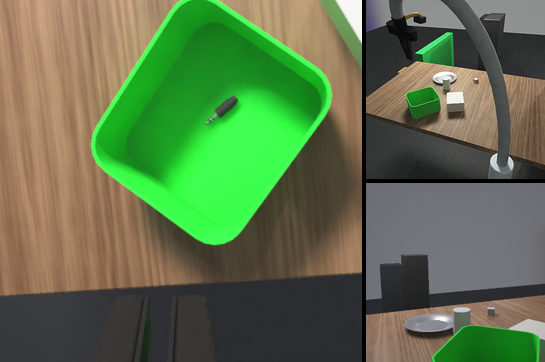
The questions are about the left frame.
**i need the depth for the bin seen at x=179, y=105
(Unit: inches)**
Roughly 18.9 in.

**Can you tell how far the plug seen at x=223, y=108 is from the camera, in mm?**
Roughly 462 mm.

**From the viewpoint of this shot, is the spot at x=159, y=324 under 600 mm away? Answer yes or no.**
No.

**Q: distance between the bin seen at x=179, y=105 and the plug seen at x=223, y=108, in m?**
Roughly 0.045 m.

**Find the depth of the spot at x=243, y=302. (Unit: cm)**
Roughly 133.8 cm.

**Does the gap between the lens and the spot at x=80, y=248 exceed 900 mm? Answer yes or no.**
No.

